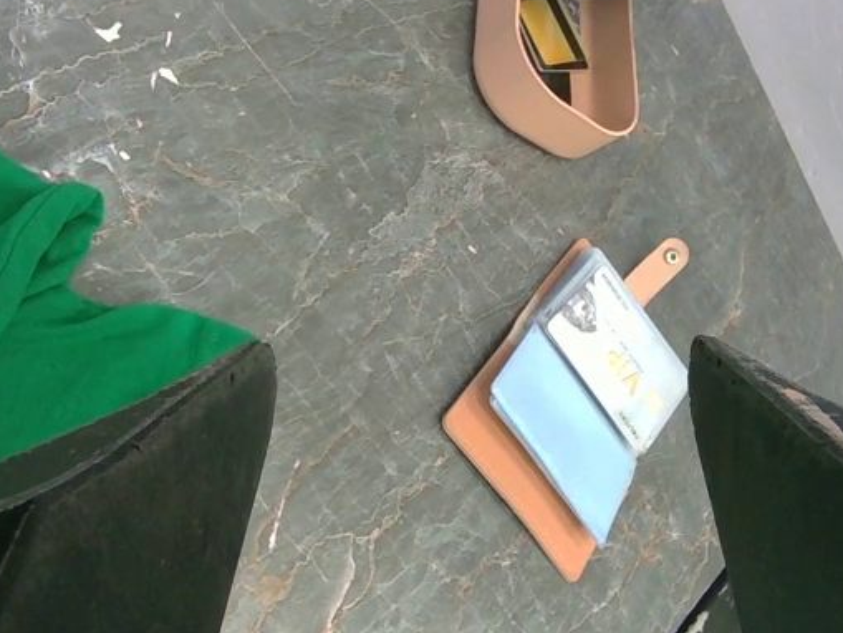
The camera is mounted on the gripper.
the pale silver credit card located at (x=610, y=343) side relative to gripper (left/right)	right
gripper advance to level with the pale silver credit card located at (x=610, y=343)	5 in
